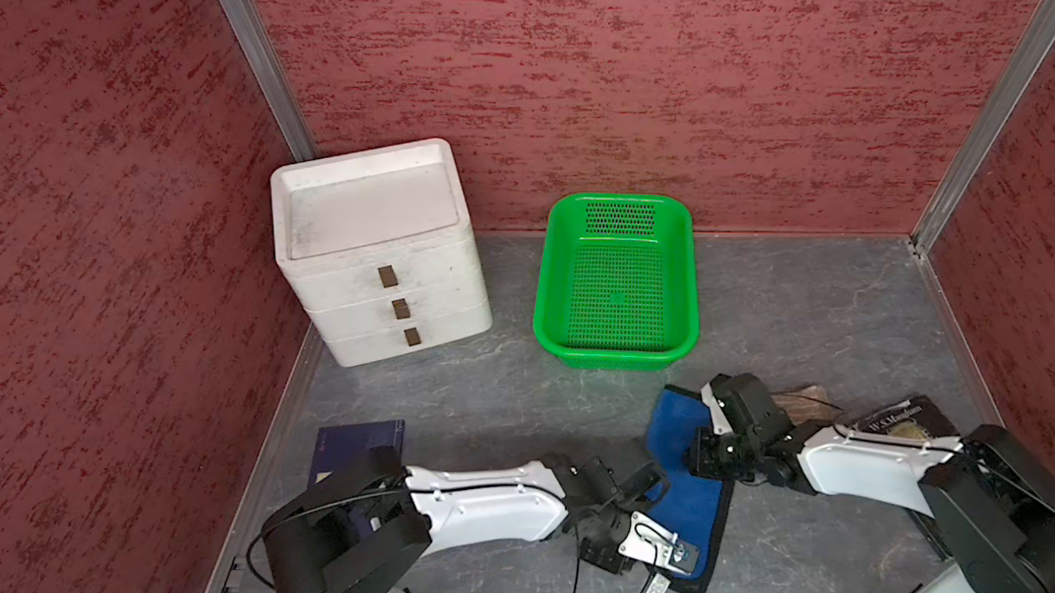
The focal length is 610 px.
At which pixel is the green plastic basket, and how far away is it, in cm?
(617, 276), 115.2 cm
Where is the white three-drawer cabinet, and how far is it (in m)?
(378, 244), 0.880 m
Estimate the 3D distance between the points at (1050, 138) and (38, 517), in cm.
135.6
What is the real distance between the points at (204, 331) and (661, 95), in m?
0.776
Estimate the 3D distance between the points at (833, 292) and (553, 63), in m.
0.659
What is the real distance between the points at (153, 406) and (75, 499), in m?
0.133
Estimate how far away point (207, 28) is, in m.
0.849
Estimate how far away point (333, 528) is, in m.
0.478
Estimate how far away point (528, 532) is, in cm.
58.8
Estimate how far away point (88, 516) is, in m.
0.656
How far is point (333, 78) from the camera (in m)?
1.004
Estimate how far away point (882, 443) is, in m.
0.584
